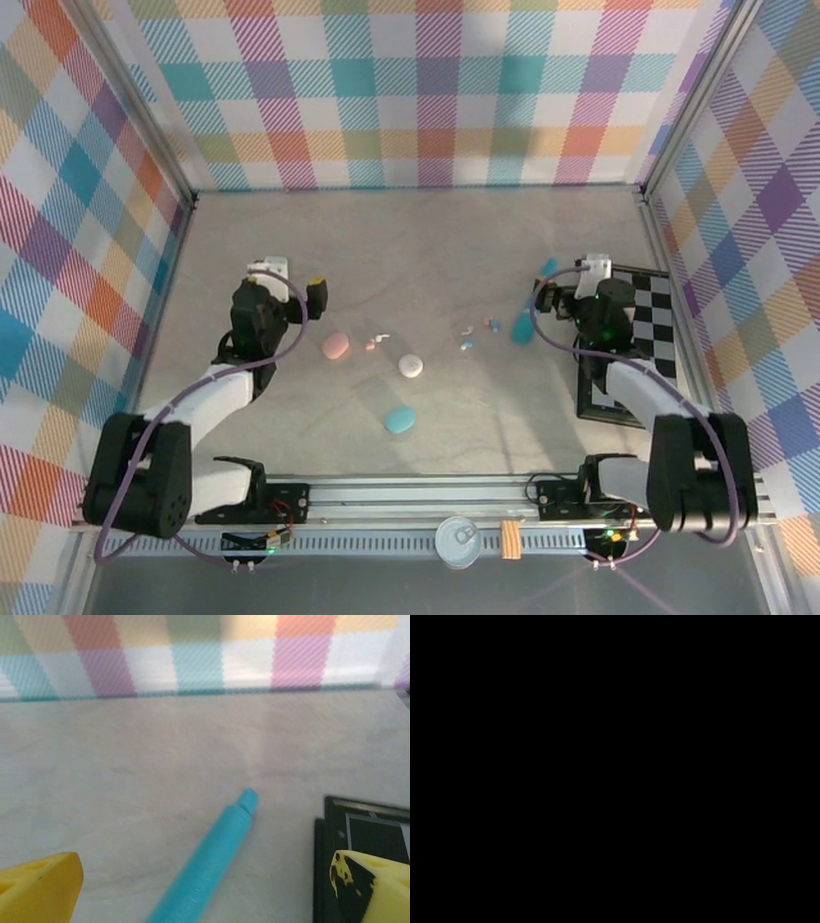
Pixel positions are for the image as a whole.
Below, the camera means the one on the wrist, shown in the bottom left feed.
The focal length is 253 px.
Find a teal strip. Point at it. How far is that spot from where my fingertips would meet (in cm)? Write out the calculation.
Where the fingertips would meet: pixel (206, 865), depth ≈ 9.3 cm
Teal strip: pixel (211, 855), depth ≈ 21.6 cm
Ahead = object depth - fingertip depth = 21.6 - 9.3 = 12.3 cm
Right of the fingertips ≈ 0.7 cm
Down from the fingertips ≈ 3.9 cm
Straight-line distance = √(ahead² + right² + down²) = √(12.3² + 0.7² + 3.9²) = 12.9 cm
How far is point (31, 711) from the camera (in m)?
0.48
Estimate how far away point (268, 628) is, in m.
0.40
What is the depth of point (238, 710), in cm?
41.5
